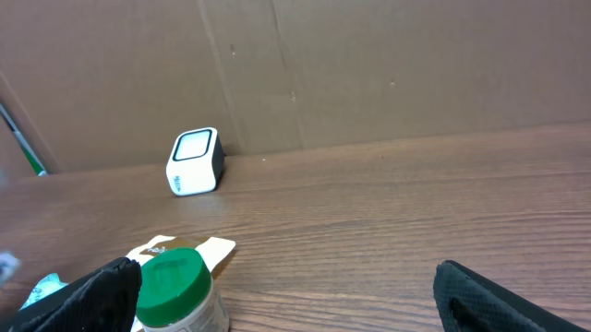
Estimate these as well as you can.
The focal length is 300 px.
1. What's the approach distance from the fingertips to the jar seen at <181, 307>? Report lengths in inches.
4 inches forward.
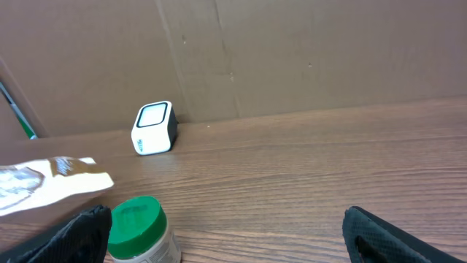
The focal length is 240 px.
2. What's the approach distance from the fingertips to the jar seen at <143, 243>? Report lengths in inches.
4 inches forward.
